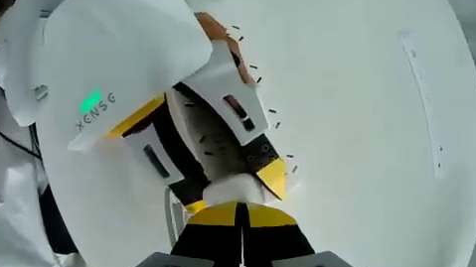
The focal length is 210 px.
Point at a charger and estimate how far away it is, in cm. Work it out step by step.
Pixel: (225, 191)
Opposite edges: (203, 190), (264, 188)
Size in pixels = √((264 - 203)² + (190 - 188)²) = 61 px
True size ≈ 4.4 cm
Depth = focal length × true size / size in pixels = 210 × 4.4 / 61 = 15.1 cm
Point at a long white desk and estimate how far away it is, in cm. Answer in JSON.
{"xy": [363, 104], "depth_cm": 24.4}
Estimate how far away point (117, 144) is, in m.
0.185
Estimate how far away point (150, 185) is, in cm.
18.7
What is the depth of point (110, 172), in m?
0.180
